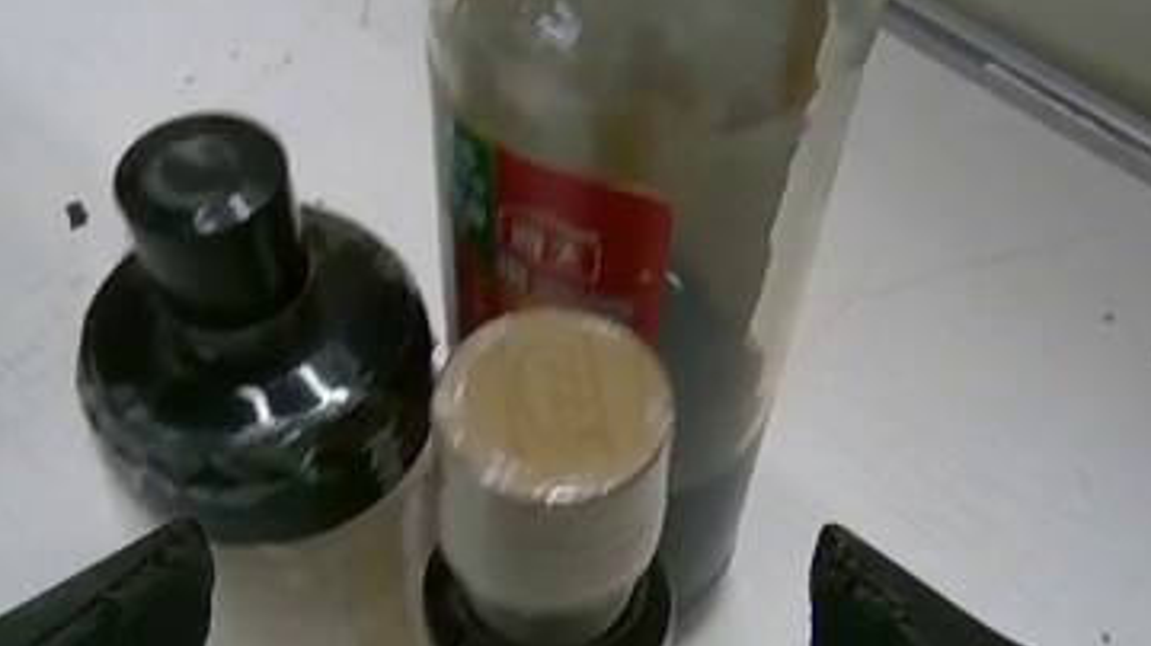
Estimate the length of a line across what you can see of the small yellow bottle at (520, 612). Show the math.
Real size ≈ 3.5 cm
Endpoints: (426, 612), (669, 612)
Apparent size = 669 - 426 = 243 px
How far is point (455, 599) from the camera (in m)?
0.176
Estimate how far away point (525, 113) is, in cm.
16.5
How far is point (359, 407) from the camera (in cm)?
19.9
